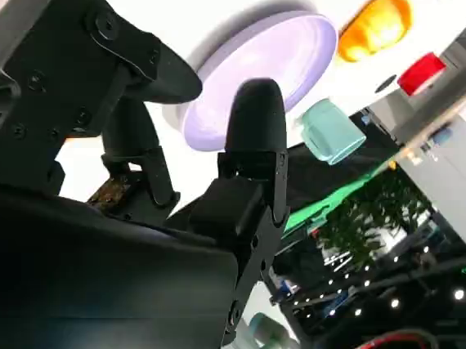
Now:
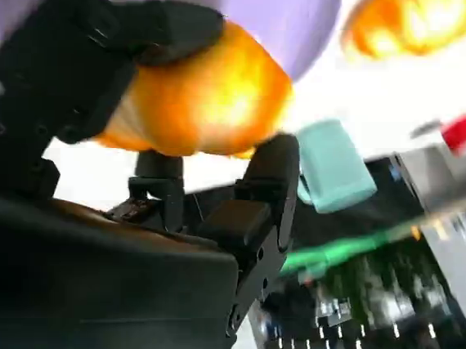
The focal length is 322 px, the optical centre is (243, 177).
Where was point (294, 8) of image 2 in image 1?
[306, 49]
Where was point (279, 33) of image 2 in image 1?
[296, 63]
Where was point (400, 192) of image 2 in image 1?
[372, 133]
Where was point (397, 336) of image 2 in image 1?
[396, 261]
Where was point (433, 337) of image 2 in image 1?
[427, 251]
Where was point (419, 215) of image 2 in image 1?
[395, 149]
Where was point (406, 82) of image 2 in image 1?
[369, 61]
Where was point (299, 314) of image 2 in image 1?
[308, 266]
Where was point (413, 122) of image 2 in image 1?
[376, 82]
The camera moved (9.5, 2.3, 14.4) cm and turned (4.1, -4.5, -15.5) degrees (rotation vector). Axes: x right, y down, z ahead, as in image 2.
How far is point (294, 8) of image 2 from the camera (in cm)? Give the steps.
Same point in image 1: (306, 49)
Lens distortion: small
Without the rotation = (306, 49) rotated by (-4.1, 4.5, 15.5) degrees = (360, 97)
Parallax in y = 97 - 8 = 89 px
Pixels from centre = 97 - 177 = -80 px
Depth = (focal length * move down - pixels from centre * move ahead) / parallax = (322 * 2.3 - (-80) * 14.4) / 89 = (740.6 - (-1152)) / 89 = 1892.6 / 89 = 21.3 cm
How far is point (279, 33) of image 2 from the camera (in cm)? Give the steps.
Same point in image 1: (296, 63)
Lens distortion: small
Without the rotation = (296, 63) rotated by (-4.1, 4.5, 15.5) degrees = (346, 108)
Parallax in y = 108 - 33 = 75 px
Pixels from centre = 108 - 177 = -69 px
Depth = (focal length * move down - pixels from centre * move ahead) / parallax = (322 * 2.3 - (-69) * 14.4) / 75 = (740.6 - (-993.6)) / 75 = 1734.2 / 75 = 23.1 cm
